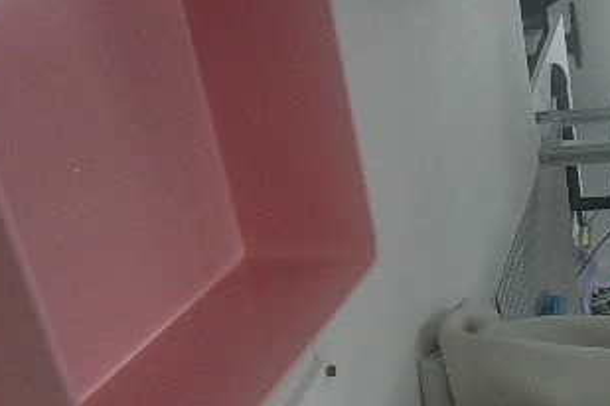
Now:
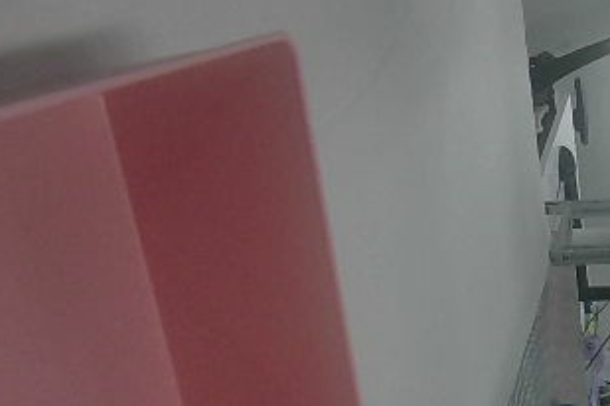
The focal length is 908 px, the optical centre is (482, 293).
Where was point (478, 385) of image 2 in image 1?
[470, 255]
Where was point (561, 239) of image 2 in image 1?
[550, 142]
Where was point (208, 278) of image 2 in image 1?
[250, 96]
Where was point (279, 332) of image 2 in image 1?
[304, 137]
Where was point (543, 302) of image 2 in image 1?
[533, 198]
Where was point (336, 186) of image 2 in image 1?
[343, 54]
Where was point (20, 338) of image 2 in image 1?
[123, 121]
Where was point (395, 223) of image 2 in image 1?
[393, 96]
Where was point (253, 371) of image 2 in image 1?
[286, 170]
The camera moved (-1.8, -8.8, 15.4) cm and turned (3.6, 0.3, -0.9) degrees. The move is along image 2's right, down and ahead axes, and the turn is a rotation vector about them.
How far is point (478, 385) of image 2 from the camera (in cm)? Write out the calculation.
In image 1: (470, 255)
Lens distortion: small
Without the rotation = (470, 255) rotated by (-3.6, -0.3, 0.9) degrees = (465, 312)
Disparity in y = 312 - 385 = -73 px
Pixels from centre = 312 - 293 = 19 px
Depth = (focal length * move down - pixels from centre * move ahead) / disparity = (908 * (-8.8) - 19 * 15.4) / (-73) = (-7990.4 - 292.6) / (-73) = -8283 / (-73) = 113.5 cm
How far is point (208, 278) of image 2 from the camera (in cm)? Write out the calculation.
In image 1: (250, 96)
Lens distortion: small
Without the rotation = (250, 96) rotated by (-3.6, -0.3, 0.9) degrees = (250, 151)
Disparity in y = 151 - 278 = -127 px
Pixels from centre = 151 - 293 = -142 px
Depth = (focal length * move down - pixels from centre * move ahead) / disparity = (908 * (-8.8) - (-142) * 15.4) / (-127) = (-7990.4 - (-2186.8)) / (-127) = -5803.6 / (-127) = 45.7 cm
